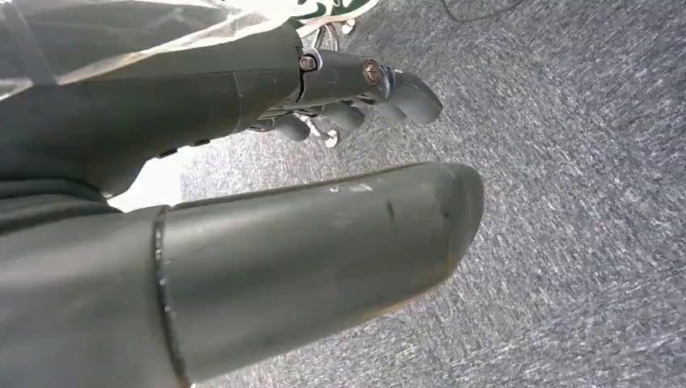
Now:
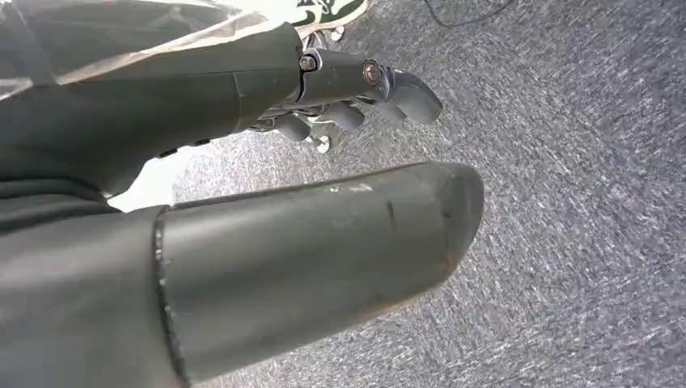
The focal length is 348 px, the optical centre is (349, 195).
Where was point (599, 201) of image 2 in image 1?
[612, 204]
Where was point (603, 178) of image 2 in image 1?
[617, 181]
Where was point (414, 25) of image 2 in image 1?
[426, 19]
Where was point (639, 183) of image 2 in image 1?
[654, 187]
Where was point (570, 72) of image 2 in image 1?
[586, 71]
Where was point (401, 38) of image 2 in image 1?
[413, 32]
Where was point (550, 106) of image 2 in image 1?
[564, 105]
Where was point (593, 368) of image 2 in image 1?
[599, 372]
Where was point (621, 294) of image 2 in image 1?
[631, 299]
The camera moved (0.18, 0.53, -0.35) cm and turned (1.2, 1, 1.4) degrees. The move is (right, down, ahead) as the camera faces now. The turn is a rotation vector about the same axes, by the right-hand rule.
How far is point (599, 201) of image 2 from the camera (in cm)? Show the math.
Same point in image 1: (612, 204)
Lens distortion: small
Corrected for the turn = (612, 204) rotated by (-1.2, -1, -1.4) degrees = (603, 205)
Parallax in x = 603 - 599 = 4 px, too small to triangulate
Depth ~ 47.2 cm
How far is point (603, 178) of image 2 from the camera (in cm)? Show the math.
Same point in image 1: (617, 181)
Lens distortion: small
Corrected for the turn = (617, 181) rotated by (-1.2, -1, -1.4) degrees = (607, 182)
Parallax in x = 607 - 603 = 4 px, too small to triangulate
Depth ~ 47.3 cm
